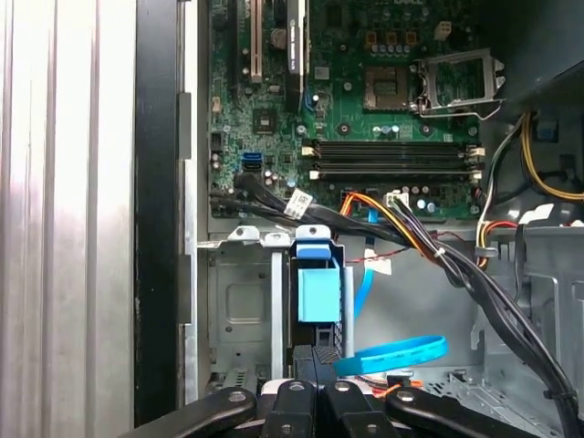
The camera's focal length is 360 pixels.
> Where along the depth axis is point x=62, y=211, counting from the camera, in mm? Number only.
333
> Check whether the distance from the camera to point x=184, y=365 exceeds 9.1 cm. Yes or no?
yes
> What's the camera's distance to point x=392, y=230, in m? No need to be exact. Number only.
0.28
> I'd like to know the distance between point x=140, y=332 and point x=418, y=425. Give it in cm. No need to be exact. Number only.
12
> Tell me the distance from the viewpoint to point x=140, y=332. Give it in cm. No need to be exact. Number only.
16
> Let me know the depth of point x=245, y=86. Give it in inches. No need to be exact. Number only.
13
